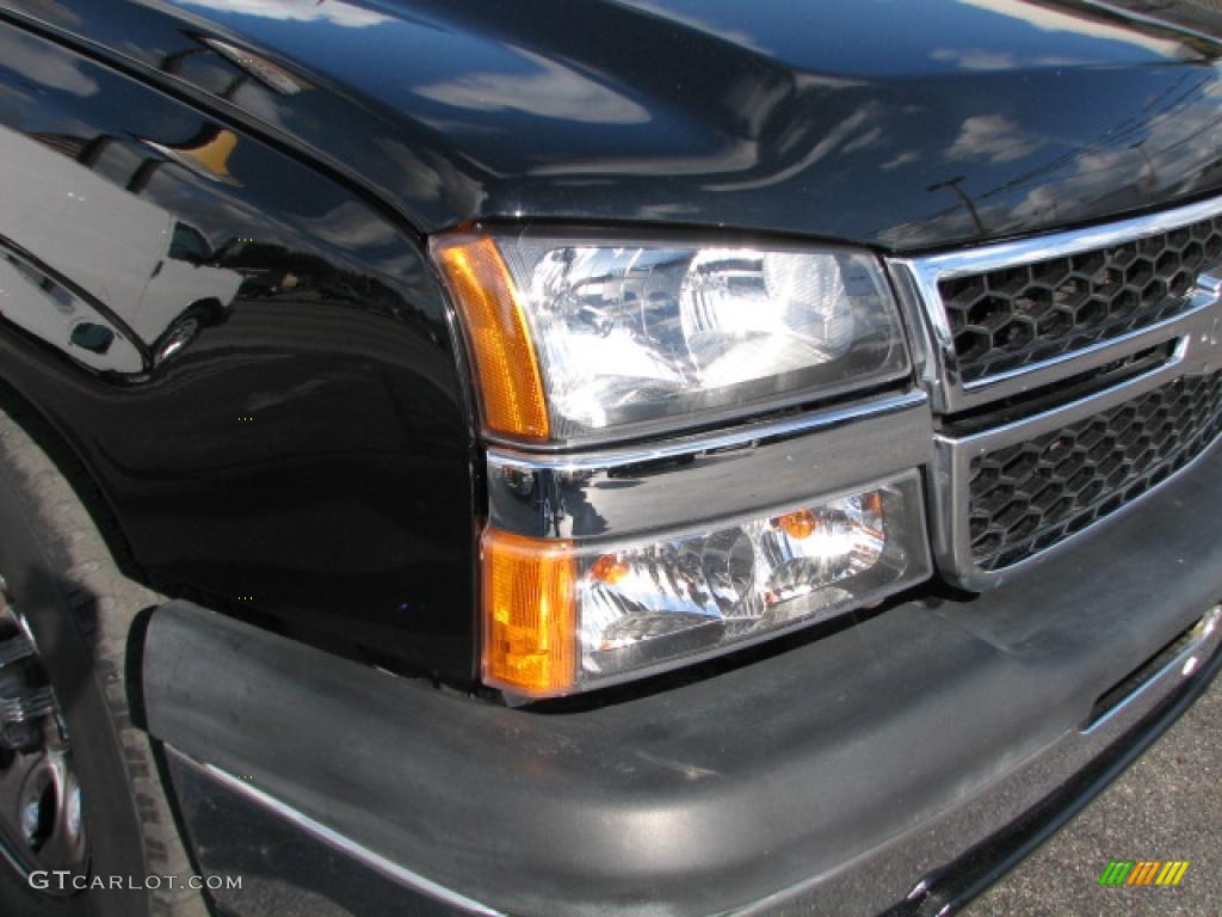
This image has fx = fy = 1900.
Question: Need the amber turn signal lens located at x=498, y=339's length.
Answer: Roughly 0.18 m at its longest.

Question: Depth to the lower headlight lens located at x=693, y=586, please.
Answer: Estimated at 1.79 m.

